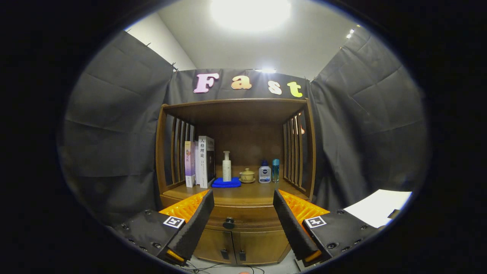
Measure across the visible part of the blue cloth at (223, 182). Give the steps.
True size ≈ 12.8 cm
Endpoints: (212, 183), (240, 182)
Size in the image = √((240 − 212)² + (183 − 182)²) = 28 px
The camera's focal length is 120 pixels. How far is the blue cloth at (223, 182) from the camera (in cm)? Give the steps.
Depth = focal length × true size / size in the image = 120 × 12.8 / 28 = 54.9 cm
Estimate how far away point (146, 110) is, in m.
0.793
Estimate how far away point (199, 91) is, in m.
1.189
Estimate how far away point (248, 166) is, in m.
0.702
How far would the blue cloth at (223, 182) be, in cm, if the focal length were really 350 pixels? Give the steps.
Depth = focal length × true size / size in the image = 350 × 12.8 / 28 = 160.0 cm
